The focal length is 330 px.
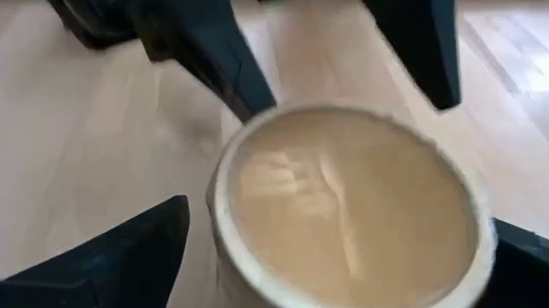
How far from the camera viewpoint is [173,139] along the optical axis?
0.213m

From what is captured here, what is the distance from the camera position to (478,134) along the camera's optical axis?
0.237 meters

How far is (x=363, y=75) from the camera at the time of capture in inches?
10.61

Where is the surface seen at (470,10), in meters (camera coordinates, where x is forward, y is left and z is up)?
(0.352, -0.208, 0.152)

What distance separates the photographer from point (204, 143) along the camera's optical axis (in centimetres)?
21.3

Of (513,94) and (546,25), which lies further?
(546,25)

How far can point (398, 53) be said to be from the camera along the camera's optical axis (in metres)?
0.150

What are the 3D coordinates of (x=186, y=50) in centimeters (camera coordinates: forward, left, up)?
(11.9, 3.2, 3.8)

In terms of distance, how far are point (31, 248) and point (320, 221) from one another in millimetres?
162

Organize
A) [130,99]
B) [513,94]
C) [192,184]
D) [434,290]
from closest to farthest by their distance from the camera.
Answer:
[434,290]
[192,184]
[130,99]
[513,94]

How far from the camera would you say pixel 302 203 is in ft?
0.249

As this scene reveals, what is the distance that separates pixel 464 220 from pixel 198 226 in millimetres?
137

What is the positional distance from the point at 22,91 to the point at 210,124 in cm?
13.8

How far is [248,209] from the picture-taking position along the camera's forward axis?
71 millimetres

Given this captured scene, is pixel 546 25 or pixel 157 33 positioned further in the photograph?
pixel 546 25

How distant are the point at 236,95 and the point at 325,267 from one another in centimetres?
6.4

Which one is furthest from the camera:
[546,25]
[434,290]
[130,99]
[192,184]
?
[546,25]

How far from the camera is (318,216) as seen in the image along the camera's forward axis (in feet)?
0.244

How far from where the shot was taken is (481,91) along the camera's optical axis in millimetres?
269

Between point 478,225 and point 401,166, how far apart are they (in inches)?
0.78

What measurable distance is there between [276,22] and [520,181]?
0.760 feet

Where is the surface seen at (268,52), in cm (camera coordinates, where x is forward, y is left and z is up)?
(28.0, 0.5, 8.6)

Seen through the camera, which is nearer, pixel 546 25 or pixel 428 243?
pixel 428 243
